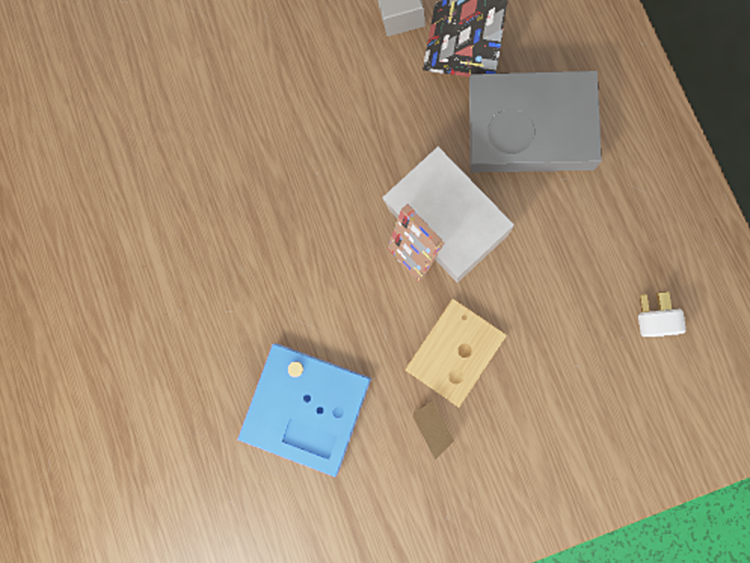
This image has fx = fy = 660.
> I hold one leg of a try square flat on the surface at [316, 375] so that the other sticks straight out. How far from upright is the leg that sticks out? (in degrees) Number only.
0
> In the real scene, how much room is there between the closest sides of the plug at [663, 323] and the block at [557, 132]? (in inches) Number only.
5
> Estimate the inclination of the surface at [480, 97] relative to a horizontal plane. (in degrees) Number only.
0
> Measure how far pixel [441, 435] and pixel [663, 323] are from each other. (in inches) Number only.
9
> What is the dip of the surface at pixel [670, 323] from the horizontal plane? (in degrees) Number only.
3
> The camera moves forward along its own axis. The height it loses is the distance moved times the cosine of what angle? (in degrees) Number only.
8
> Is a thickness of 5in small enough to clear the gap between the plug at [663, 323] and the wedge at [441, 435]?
yes
